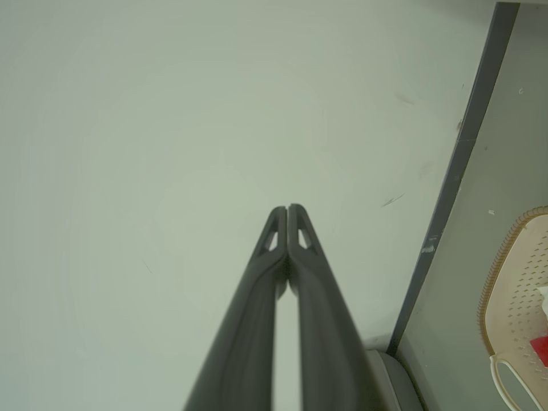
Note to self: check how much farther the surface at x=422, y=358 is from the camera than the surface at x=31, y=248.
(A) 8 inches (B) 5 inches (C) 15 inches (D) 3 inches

C

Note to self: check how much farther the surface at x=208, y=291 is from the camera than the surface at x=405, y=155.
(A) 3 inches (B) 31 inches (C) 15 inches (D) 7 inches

D

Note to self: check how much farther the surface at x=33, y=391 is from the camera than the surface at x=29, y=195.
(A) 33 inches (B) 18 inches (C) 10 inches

B

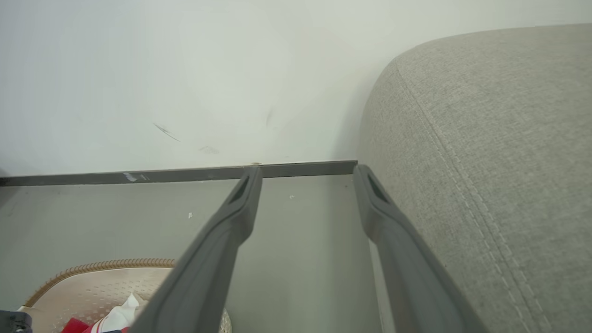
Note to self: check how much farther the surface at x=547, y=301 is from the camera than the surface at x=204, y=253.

1 inch

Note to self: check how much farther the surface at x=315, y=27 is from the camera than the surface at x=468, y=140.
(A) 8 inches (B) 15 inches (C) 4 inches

A

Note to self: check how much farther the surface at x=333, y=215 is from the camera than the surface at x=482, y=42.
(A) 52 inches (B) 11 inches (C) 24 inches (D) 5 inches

B

